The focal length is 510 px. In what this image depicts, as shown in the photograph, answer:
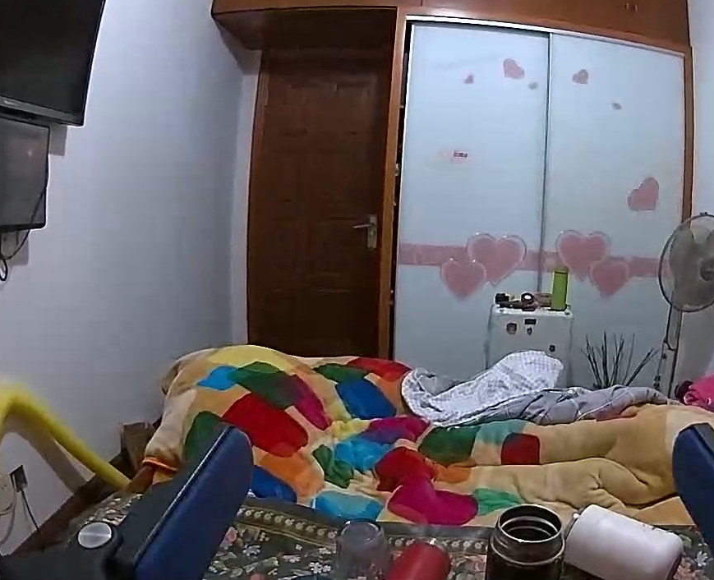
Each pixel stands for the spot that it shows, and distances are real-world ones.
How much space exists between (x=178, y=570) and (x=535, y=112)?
8.248 feet

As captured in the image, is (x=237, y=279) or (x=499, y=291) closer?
(x=499, y=291)

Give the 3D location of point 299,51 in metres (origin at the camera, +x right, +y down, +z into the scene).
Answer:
(-0.420, -1.497, 2.959)

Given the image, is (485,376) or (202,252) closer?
(485,376)

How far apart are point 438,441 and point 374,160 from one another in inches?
87.16

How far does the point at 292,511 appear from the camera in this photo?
0.784m

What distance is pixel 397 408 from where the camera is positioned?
1304 mm

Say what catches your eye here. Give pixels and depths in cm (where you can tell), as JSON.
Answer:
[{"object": "white cup", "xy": [623, 549], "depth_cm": 46.2}, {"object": "fan", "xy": [697, 269], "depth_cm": 172.8}, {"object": "clear glass", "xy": [360, 549]}, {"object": "patchwork quilt", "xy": [380, 438], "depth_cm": 110.2}]

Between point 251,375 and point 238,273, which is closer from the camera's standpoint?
point 251,375

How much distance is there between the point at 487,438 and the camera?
1042mm

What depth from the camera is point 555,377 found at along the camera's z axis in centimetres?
134.3

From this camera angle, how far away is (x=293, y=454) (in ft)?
3.105

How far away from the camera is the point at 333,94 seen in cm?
297.0

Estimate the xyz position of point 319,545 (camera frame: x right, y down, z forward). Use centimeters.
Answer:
(-7.7, 41.1, 74.7)

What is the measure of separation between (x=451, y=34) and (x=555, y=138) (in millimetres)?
742

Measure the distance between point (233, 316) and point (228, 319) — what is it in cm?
8.8

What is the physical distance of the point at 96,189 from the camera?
5.441ft

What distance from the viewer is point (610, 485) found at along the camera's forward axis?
0.808 metres
